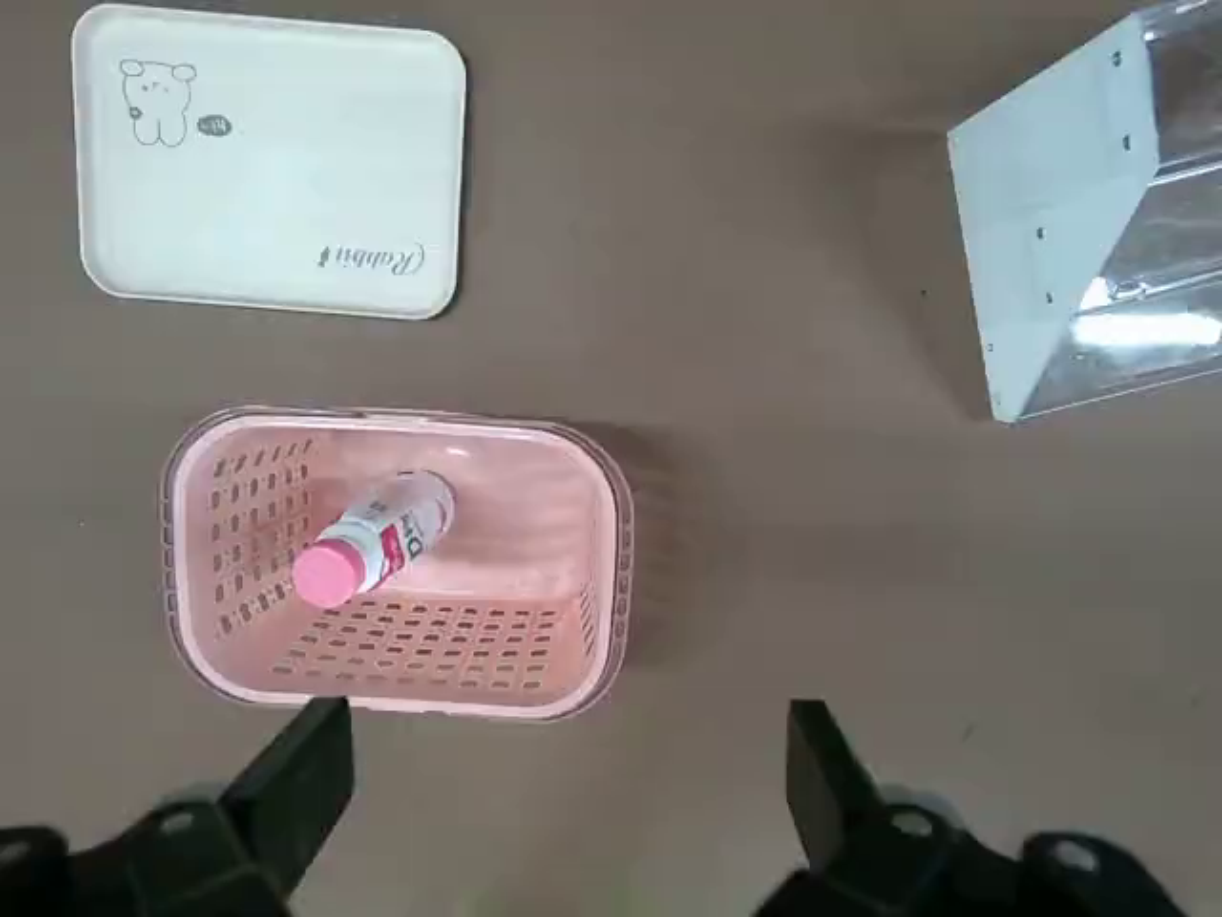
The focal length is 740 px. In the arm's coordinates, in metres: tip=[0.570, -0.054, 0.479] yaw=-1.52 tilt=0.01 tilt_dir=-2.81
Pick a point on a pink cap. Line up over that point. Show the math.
Pink cap: at (329, 572)
Spot straight below the gripper: (607, 481)
Gap right in the image ~ -0.164 m
Gap up in the image ~ -0.050 m
Image right, in the arm's axes = (cos(yaw), sin(yaw)) = (cos(-1.52), sin(-1.52)) = (0.051, -0.999)
Image up, in the arm's axes = (-sin(yaw), cos(yaw)) = (0.999, 0.051)
Move = gap right * image right + gap up * image up = -0.164 * (0.051, -0.999) + (-0.050) * (0.999, 0.051) = (-0.058, 0.161) m
New position = tip + move = (0.570, -0.054) + (-0.058, 0.161) = (0.512, 0.107) m
Length of the move = sqrt((-0.058)**2 + 0.161**2) = 0.171 m
Lined up to begin with (within 0.02 m)? 0.171 >= 0.02, so no
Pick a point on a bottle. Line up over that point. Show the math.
Bottle: at (405, 516)
Spot straight below the gripper: (607, 481)
Gap right in the image ~ -0.143 m
Gap up in the image ~ -0.034 m
Image right, in the arm's axes = (cos(yaw), sin(yaw)) = (cos(-1.52), sin(-1.52)) = (0.051, -0.999)
Image up, in the arm's axes = (-sin(yaw), cos(yaw)) = (0.999, 0.051)
Move = gap right * image right + gap up * image up = -0.143 * (0.051, -0.999) + (-0.034) * (0.999, 0.051) = (-0.041, 0.141) m
New position = tip + move = (0.570, -0.054) + (-0.041, 0.141) = (0.529, 0.087) m
Length of the move = sqrt((-0.041)**2 + 0.141**2) = 0.147 m
Lined up to begin with (within 0.02 m)? 0.147 >= 0.02, so no
